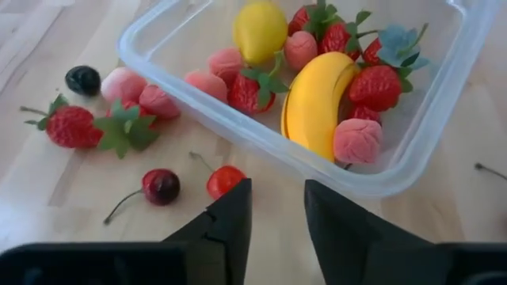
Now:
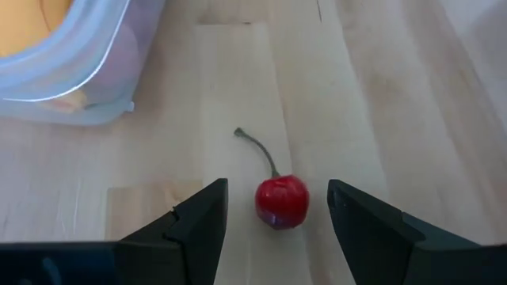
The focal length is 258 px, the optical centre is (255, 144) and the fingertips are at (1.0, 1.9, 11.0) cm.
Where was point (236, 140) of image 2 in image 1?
[478, 172]
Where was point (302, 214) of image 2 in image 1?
out of view
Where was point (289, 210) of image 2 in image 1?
out of view
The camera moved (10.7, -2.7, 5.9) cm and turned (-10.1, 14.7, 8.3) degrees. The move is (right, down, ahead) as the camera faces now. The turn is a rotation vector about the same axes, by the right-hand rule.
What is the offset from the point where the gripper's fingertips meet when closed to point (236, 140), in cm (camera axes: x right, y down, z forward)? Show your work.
Match in image 1: (478, 172)
Lens distortion: small
Corrected for the turn = (478, 172) rotated by (10.1, -14.7, -8.3) degrees = (381, 102)
Parallax in x = 381 - 236 = 145 px
Pixels from centre = 381 - 255 = 126 px
Depth = (focal length · move right - pixels from centre · move ahead) / parallax = (258 · 10.7 - 126 · 5.9) / 145 = (2760.6 - 743.4) / 145 = 2017.2 / 145 = 13.9 cm
Right of the camera = (x - centre x) · depth / focal length = (236 - 255) · 13.9 / 258 = -1.0 cm
Down from the camera = (y - centre y) · depth / focal length = (140 - 144) · 13.9 / 258 = -0.2 cm
From the fingertips = (right, down, depth) - fingertips = (-1.0, -0.2, 13.9) - (1.0, 1.9, 11.0) = (-2.0, -2.1, 2.9) cm
Would closing now pinch that exact spot? no
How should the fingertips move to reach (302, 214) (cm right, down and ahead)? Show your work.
Match in image 1: out of view, so can't triangulate
Depth ≈ 10.9 cm
Right of the camera = (x - centre x) · depth / focal length = (302 - 255) · 10.9 / 258 = 2.0 cm
Down from the camera = (y - centre y) · depth / focal length = (214 - 144) · 10.9 / 258 = 3.0 cm
From the fingertips = (right, down, depth) - fingertips = (2.0, 3.0, 10.9) - (1.0, 1.9, 11.0) = (1.0, 1.1, -0.1) cm
Would closing now pinch that exact spot? yes
